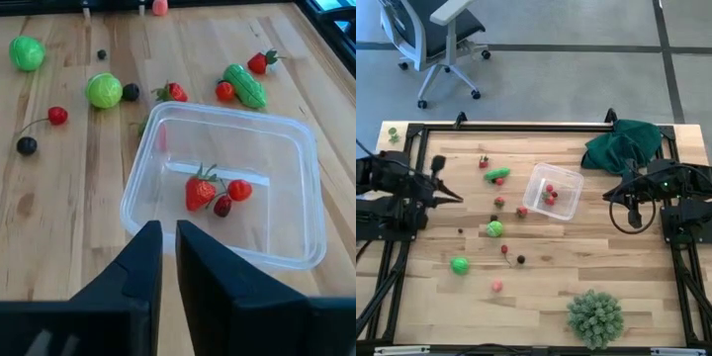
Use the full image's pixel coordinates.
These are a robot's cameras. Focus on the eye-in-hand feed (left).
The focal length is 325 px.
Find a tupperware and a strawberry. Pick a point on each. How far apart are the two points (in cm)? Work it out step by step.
Tupperware: at (234, 113), depth ≈ 33.9 cm
Strawberry: at (200, 191), depth ≈ 32.6 cm
Gap in the image plane ≈ 9.0 cm
Depth gap = 33.9 - 32.6 = 1.3 cm
Total distance = √(gap in the image plane² + depth gap²) = √(9.0² + 1.3²) = 9.1 cm
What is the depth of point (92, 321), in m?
0.036
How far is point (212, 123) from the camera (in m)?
0.353
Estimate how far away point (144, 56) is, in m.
0.516
